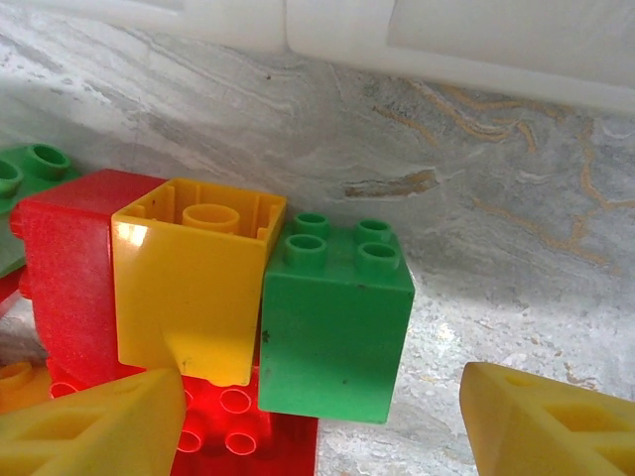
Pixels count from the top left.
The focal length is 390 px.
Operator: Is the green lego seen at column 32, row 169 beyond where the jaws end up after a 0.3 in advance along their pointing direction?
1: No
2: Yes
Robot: 2
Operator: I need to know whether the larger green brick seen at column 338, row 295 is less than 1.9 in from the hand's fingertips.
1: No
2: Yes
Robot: 2
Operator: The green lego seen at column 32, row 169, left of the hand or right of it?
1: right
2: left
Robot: 2
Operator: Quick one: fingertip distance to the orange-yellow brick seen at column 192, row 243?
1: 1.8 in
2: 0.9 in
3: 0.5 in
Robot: 1
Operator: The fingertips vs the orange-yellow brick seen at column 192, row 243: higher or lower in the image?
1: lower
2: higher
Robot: 1
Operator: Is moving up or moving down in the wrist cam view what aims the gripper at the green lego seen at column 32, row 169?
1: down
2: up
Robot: 2
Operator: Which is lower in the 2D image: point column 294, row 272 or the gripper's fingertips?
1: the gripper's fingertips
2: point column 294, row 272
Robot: 1
